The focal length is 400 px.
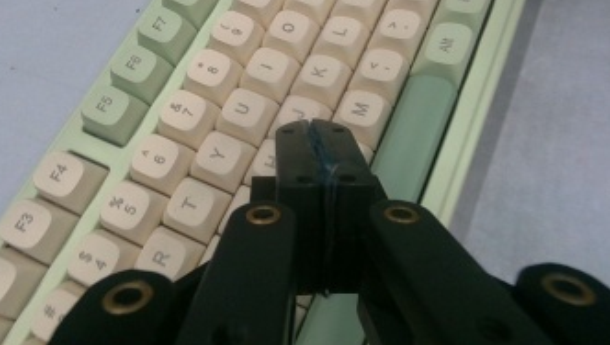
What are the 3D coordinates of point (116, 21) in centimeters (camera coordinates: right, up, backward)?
(-10.0, 8.0, -20.8)

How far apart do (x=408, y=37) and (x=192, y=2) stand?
0.083m

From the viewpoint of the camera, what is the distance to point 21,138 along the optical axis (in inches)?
7.30

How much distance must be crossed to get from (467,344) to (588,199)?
0.402 ft

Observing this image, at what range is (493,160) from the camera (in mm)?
153

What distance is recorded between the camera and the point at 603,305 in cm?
6.0

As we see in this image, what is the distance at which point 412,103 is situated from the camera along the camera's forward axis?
0.444 ft

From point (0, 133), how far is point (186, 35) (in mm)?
114

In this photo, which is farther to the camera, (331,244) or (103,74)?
(103,74)

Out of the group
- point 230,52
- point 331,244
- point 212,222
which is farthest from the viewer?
point 230,52

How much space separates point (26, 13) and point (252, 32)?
15.9 centimetres

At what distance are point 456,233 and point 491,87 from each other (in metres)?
0.054

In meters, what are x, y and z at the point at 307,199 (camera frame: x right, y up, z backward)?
(0.000, -0.006, -0.085)

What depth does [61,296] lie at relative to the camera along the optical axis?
115 millimetres

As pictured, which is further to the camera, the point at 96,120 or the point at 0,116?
the point at 0,116

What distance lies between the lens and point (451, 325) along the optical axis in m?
0.054

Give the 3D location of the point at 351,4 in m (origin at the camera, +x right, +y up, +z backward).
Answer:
(0.017, 0.063, -0.152)

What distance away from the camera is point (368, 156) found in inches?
5.19

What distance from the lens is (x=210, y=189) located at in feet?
0.421

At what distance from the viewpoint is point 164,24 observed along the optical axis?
0.150 meters

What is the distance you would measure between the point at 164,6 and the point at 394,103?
0.098 metres

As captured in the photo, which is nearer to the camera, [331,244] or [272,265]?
[272,265]

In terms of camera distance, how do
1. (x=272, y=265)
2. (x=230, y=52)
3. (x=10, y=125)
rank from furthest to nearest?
(x=10, y=125)
(x=230, y=52)
(x=272, y=265)
